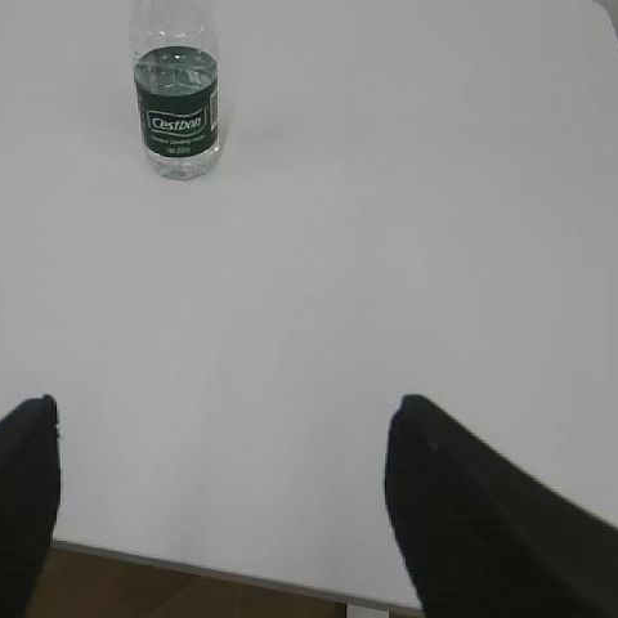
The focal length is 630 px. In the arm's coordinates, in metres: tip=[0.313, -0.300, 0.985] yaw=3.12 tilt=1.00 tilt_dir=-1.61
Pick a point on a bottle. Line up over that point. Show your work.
Bottle: at (175, 98)
Spot straight below the gripper: (199, 585)
Offset right in the picture ≈ -0.016 m
Offset up in the picture ≈ 0.292 m
Picture right, in the arm's axes = (cos(yaw), sin(yaw)) = (cos(3.12), sin(3.12)) = (-1.000, 0.022)
Picture up, in the arm's axes = (-sin(yaw), cos(yaw)) = (-0.022, -1.000)
Move = offset right × picture right + offset up × picture up = -0.016 × (-1.000, 0.022) + 0.292 × (-0.022, -1.000) = (0.010, -0.292) m
Goal = tip + move = (0.313, -0.300) + (0.010, -0.292) = (0.323, -0.592) m
Distance to move = √(0.010² + (-0.292)²) = 0.292 m
Lined up already (within 0.02 m)? 0.292 ≥ 0.02, so no
